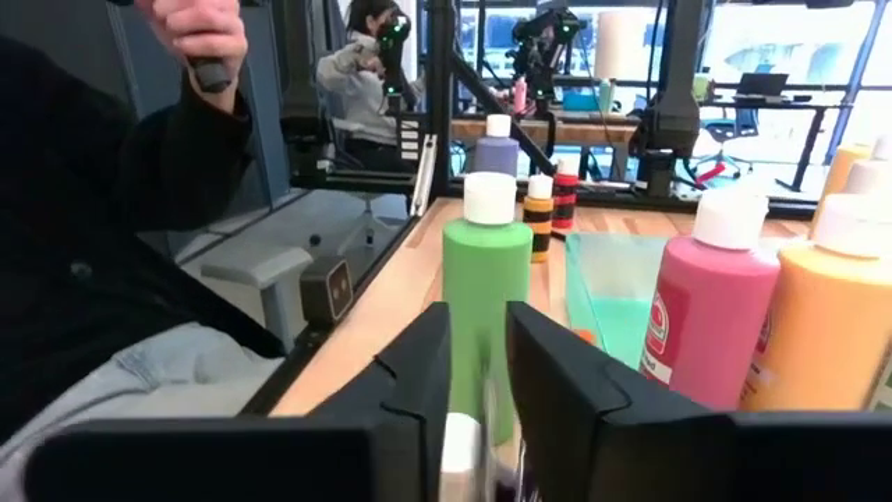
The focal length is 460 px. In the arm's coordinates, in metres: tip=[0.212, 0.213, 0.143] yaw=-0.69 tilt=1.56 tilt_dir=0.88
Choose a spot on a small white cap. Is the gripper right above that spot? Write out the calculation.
Small white cap: at (460, 449)
Where the gripper would land: below the picture
Offset right in the picture ≈ -0.008 m
Offset up in the picture ≈ 0.022 m
Picture right, in the arm's axes = (cos(yaw), sin(yaw)) = (cos(-0.69), sin(-0.69)) = (0.771, -0.637)
Picture up, in the arm's axes = (-sin(yaw), cos(yaw)) = (0.637, 0.771)
Move = offset right × picture right + offset up × picture up = -0.008 × (0.771, -0.637) + 0.022 × (0.637, 0.771) = (0.008, 0.022) m
Target = tip + move = (0.212, 0.213) + (0.008, 0.022) = (0.220, 0.235) m
Length of the move = √(0.008² + 0.022²) = 0.023 m
Lined up (within 0.02 m)? 0.023 ≥ 0.02, so no
